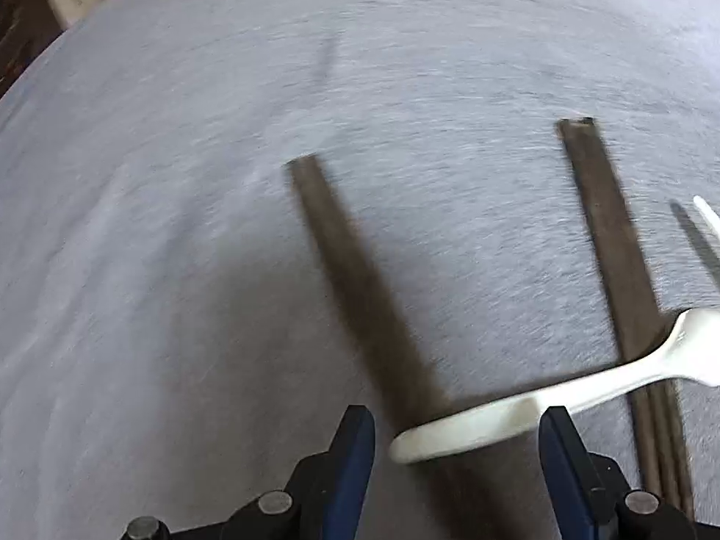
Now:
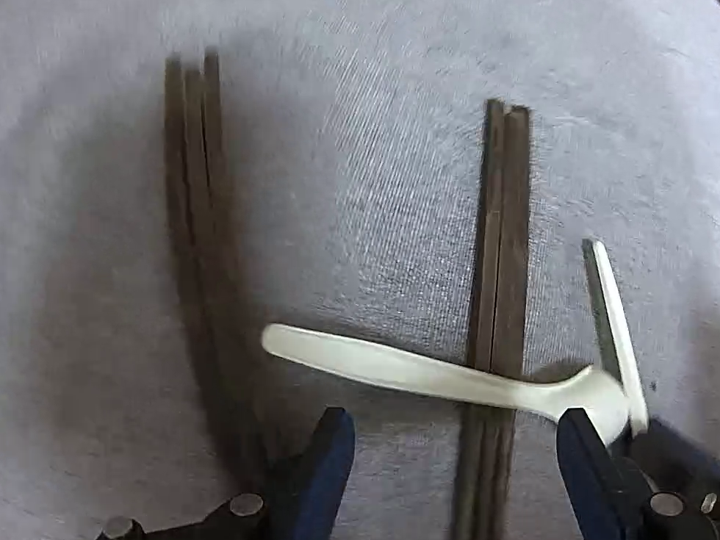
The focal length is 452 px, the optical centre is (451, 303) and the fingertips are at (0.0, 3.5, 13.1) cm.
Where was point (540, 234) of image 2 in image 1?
[640, 212]
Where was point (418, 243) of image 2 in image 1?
[542, 248]
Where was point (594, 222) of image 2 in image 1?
[682, 191]
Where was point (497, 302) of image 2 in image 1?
[623, 277]
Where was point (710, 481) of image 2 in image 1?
out of view
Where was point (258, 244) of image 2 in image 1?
[410, 284]
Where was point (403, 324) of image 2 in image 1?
[550, 314]
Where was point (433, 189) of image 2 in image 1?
[539, 204]
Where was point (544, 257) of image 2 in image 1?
[651, 230]
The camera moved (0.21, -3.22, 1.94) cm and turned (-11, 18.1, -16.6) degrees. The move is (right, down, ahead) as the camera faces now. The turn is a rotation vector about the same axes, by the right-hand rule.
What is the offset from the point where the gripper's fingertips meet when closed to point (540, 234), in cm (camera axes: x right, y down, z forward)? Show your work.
In image 1: (640, 212)
Lens distortion: significant, but it mostly cancels in the depth
Without the rotation = (640, 212) rotated by (11, -18.1, 16.6) degrees = (523, 167)
Parallax in y = 167 - 234 = -67 px
Pixels from centre = 167 - 303 = -136 px
Depth = (focal length * move down - pixels from centre * move ahead) / parallax = (452 * (-3.22) - (-136) * 1.94) / (-67) = (-1455.44 - (-263.84)) / (-67) = -1191.6 / (-67) = 17.8 cm
Right of the camera = (x - centre x) * depth / focal length = (540 - 451) * 17.8 / 452 = 3.5 cm
Down from the camera = (y - centre y) * depth / focal length = (234 - 303) * 17.8 / 452 = -2.7 cm
From the fingertips = (right, down, depth) - fingertips = (3.5, -2.7, 17.8) - (0.0, 3.5, 13.1) = (3.5, -6.2, 4.7) cm
Is that point where the fingertips would close? no
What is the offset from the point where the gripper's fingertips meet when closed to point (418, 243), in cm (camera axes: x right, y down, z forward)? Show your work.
In image 1: (542, 248)
Lens distortion: small
Without the rotation = (542, 248) rotated by (11, -18.1, 16.6) degrees = (425, 168)
Parallax in y = 168 - 243 = -75 px
Pixels from centre = 168 - 303 = -135 px
Depth = (focal length * move down - pixels from centre * move ahead) / parallax = (452 * (-3.22) - (-135) * 1.94) / (-75) = (-1455.44 - (-261.9)) / (-75) = -1193.54 / (-75) = 15.9 cm
Right of the camera = (x - centre x) * depth / focal length = (418 - 451) * 15.9 / 452 = -1.2 cm
Down from the camera = (y - centre y) * depth / focal length = (243 - 303) * 15.9 / 452 = -2.1 cm
From the fingertips = (right, down, depth) - fingertips = (-1.2, -2.1, 15.9) - (0.0, 3.5, 13.1) = (-1.2, -5.6, 2.8) cm
Is that point where the fingertips would close? no
